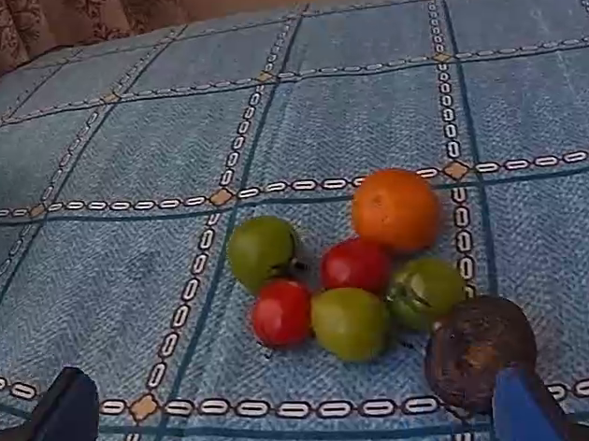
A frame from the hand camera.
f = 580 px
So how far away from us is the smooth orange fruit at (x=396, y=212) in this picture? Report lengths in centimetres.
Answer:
~23.6 cm
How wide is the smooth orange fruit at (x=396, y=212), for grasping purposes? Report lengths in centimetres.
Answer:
~3.7 cm
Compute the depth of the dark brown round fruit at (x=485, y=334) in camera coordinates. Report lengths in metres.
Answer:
~0.185 m
